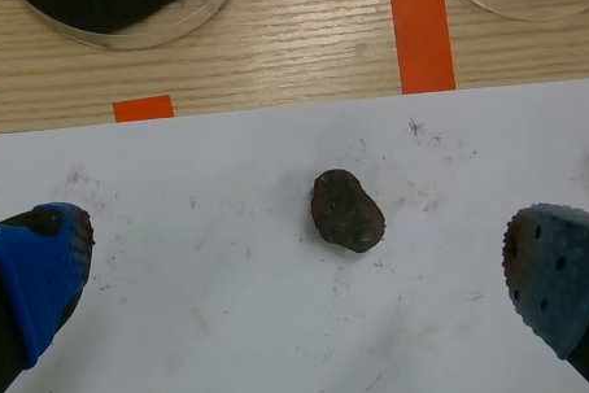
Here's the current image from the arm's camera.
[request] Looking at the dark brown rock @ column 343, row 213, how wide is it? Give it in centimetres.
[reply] About 2.0 cm
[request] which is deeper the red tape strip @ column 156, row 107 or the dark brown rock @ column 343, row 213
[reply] The red tape strip
